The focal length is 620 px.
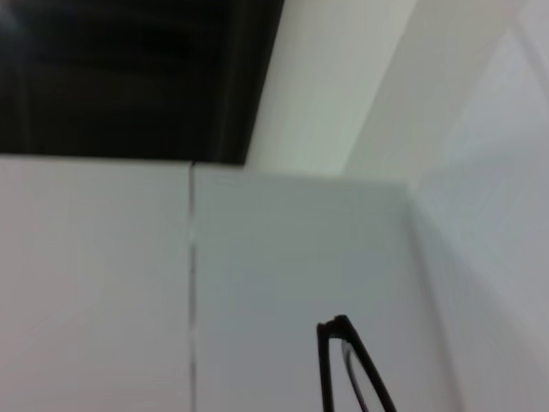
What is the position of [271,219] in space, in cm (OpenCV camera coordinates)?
(-0.4, 2.0, 92.3)

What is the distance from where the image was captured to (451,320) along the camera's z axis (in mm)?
872

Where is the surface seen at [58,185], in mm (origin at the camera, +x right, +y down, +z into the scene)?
(-300, -28, 875)

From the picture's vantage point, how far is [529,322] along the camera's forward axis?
717 millimetres

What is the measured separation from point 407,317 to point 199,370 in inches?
12.02

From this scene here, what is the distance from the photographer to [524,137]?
0.75m

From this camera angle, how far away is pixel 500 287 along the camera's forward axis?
77.2 cm

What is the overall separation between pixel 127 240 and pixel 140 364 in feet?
0.56

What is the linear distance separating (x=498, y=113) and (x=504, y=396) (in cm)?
35.5

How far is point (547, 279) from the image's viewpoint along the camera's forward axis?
2.273 feet

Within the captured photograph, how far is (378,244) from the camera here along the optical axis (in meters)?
0.94

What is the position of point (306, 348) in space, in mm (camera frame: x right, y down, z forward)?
(43, 191, 829)

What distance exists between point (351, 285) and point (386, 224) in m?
0.13

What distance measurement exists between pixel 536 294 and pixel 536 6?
1.121 feet

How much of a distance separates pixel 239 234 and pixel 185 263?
0.09 m

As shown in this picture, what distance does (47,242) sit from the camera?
0.83 meters

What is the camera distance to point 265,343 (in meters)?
0.82

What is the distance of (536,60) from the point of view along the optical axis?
744 millimetres
